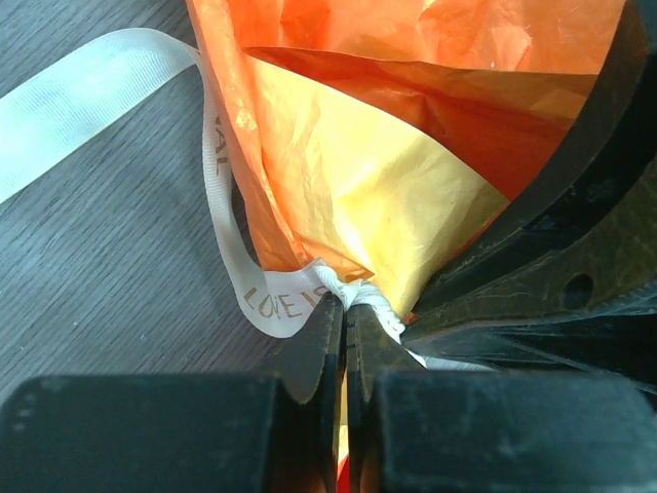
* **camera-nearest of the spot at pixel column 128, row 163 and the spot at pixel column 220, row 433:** The spot at pixel column 220, row 433
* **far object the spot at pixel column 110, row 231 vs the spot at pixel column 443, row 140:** The spot at pixel column 110, row 231
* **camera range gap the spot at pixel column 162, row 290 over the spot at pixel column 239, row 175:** 29mm
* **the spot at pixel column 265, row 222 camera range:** 147mm
